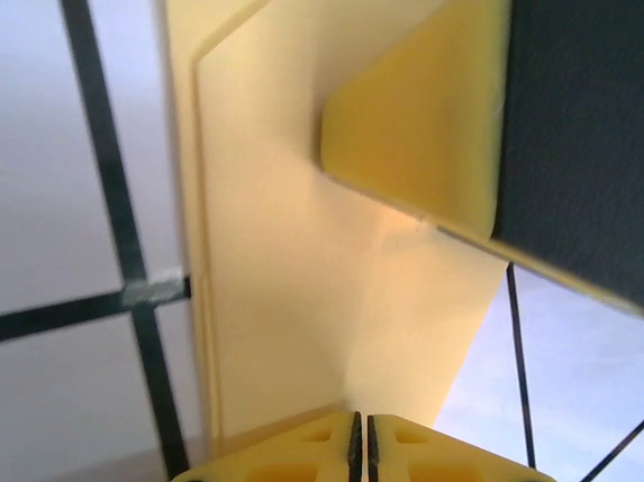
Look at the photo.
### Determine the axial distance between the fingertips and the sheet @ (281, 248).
0.012 m

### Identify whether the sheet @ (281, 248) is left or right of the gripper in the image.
Left

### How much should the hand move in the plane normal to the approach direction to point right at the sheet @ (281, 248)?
Left by 0.016 m, up by 0.037 m

